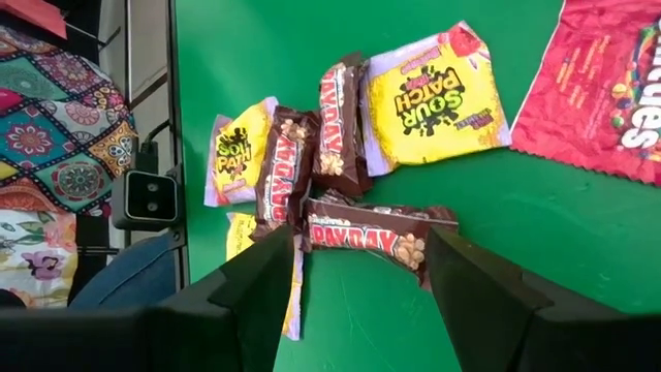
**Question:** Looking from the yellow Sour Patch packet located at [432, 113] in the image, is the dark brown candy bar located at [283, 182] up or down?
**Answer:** Down.

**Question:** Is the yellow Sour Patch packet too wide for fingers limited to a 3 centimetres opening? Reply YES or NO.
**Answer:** YES.

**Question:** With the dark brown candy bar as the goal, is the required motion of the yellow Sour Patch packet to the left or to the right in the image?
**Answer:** Left.

